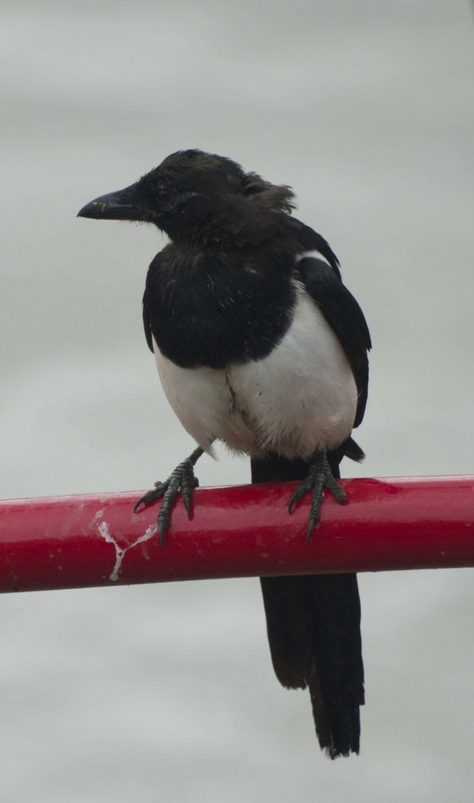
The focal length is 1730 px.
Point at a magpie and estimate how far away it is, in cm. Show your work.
Location: (262, 385)
Opposite edges: (194, 149), (353, 751)
Apparent size = √((353 − 194)² + (751 − 149)²) = 623 px
Real size ≈ 34.0 cm
Distance from the camera = focal length × real size / apparent size = 1730 × 34.0 / 623 = 94.4 cm
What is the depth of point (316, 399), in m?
0.952
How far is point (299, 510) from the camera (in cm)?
80.8
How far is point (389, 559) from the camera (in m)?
0.794
